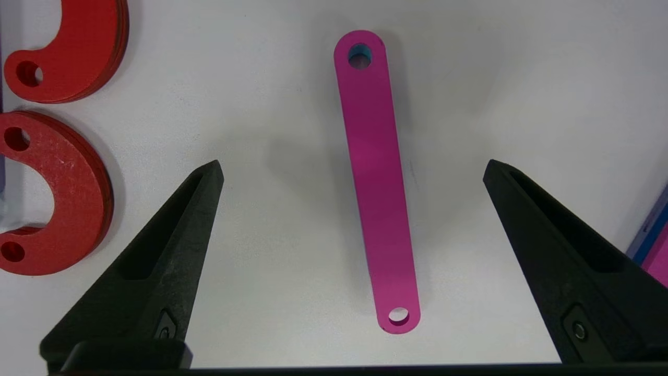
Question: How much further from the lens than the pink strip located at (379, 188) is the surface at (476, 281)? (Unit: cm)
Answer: Around 2.3 cm

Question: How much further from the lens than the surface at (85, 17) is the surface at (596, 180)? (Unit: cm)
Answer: Around 2.7 cm

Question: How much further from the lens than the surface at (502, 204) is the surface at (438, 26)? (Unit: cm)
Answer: Around 2.6 cm

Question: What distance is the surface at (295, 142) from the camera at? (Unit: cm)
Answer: Around 14.5 cm

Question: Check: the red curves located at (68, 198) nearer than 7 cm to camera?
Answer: No

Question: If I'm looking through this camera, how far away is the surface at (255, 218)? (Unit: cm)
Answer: Around 15.2 cm

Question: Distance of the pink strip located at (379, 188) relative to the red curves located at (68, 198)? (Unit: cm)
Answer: Around 13.0 cm

